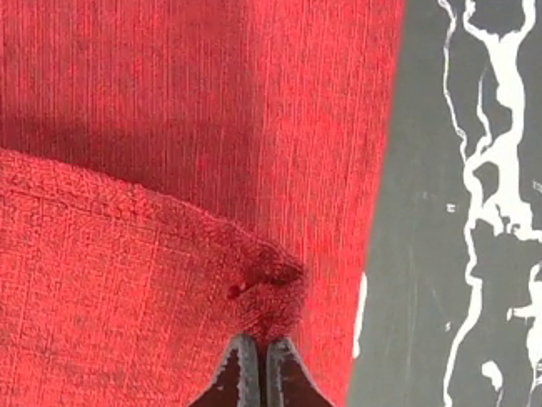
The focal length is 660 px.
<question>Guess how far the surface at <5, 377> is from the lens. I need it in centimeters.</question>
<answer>Approx. 15 cm.</answer>
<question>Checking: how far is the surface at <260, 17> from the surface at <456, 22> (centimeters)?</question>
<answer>Approx. 6 cm.</answer>
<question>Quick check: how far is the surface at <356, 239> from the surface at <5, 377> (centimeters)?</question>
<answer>Approx. 10 cm.</answer>
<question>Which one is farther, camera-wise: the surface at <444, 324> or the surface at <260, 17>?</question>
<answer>The surface at <444, 324>.</answer>
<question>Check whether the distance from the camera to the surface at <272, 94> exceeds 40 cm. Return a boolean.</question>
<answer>False</answer>
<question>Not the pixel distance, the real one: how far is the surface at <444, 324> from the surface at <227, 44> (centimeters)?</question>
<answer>Approx. 11 cm.</answer>
